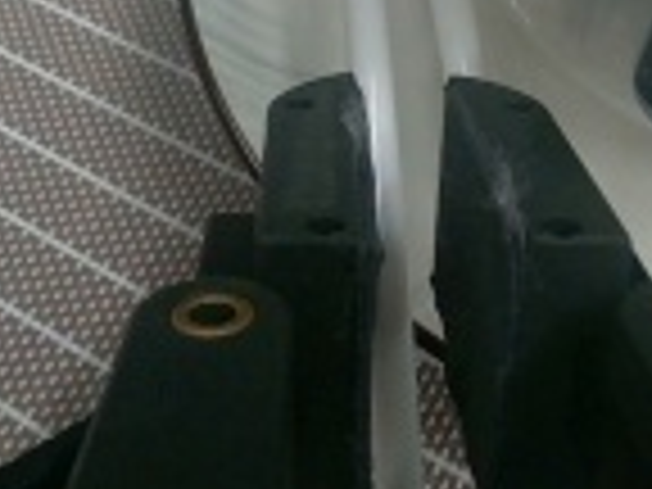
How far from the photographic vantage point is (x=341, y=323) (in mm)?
81

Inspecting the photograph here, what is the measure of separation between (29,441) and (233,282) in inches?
3.48

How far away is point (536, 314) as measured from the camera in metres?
0.077

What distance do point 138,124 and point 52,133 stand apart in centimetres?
1.5

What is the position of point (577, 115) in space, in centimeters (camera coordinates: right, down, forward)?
(4.1, -2.1, 15.9)

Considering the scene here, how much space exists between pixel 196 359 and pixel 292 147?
0.099 feet

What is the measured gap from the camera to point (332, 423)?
0.083m

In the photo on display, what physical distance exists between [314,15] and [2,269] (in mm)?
66

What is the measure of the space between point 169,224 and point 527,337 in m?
0.095

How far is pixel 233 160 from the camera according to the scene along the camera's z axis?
0.548ft

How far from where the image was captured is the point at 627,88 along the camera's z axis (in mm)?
118

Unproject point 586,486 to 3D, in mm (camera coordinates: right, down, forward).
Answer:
(20, 19, 79)

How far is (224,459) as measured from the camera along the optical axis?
0.196 feet

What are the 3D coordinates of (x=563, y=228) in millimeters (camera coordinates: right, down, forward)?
(19, -1, 79)

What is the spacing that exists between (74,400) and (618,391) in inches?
3.96

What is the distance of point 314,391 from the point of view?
82 millimetres

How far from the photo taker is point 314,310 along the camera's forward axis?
0.263 feet

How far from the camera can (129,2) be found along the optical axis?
7.12 inches
